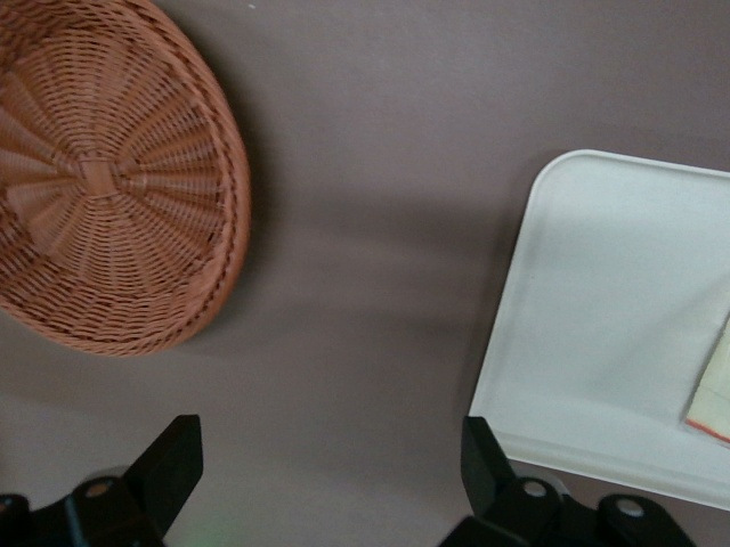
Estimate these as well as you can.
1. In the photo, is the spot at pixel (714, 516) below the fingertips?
Yes
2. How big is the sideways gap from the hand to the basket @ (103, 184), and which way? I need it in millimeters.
Left 208 mm
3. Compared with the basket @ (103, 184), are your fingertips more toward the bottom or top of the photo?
Bottom
